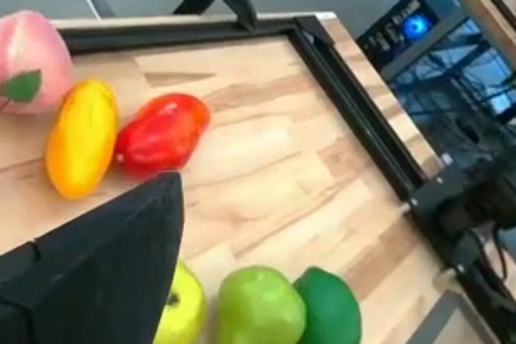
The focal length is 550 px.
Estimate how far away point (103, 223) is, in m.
0.081
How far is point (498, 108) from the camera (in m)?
3.258
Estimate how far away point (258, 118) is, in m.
0.676
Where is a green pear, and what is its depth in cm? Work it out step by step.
Position in the image: (262, 306)
Edges: (217, 321), (304, 329)
Span in the image = √((304 - 217)² + (329 - 321)²) = 87 px
Actual span ≈ 7.4 cm
Depth = focal length × actual span / span in the image = 550 × 7.4 / 87 = 46.8 cm
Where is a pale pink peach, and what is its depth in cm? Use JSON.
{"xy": [19, 46], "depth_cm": 41.0}
